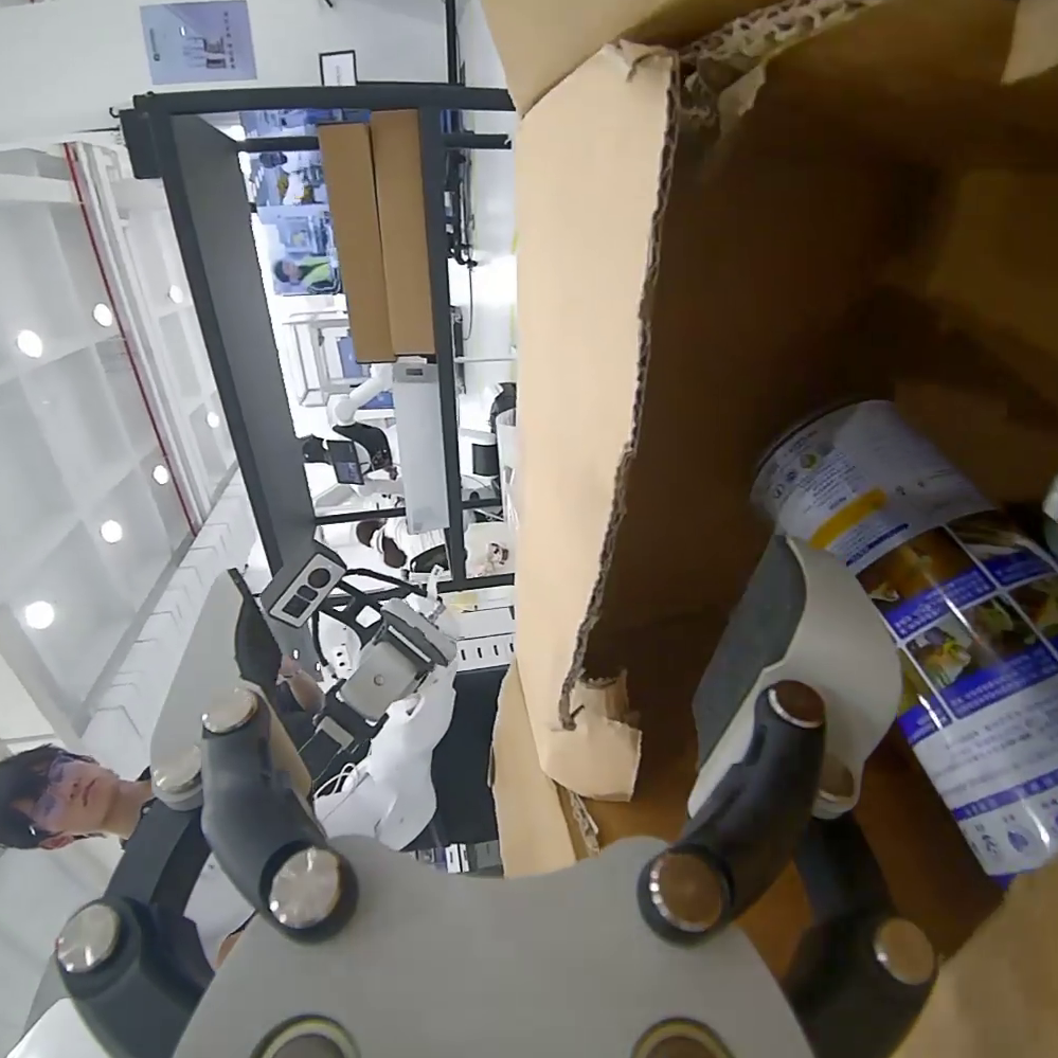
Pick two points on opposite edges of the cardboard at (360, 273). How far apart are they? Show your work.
Physical span ≈ 31.2 cm
Edges: (342, 124), (372, 362)
Span in the image = √((372 - 342)² + (362 - 124)²) = 240 px
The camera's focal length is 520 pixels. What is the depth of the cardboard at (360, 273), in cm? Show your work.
Depth = focal length · physical span / span in the image = 520 · 31.2 / 240 = 67.6 cm
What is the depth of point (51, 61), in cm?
275.2
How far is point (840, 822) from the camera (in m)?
0.080
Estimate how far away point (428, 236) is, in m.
0.689
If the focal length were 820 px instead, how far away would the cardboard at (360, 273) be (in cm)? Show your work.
Depth = focal length · physical span / span in the image = 820 · 31.2 / 240 = 106.6 cm
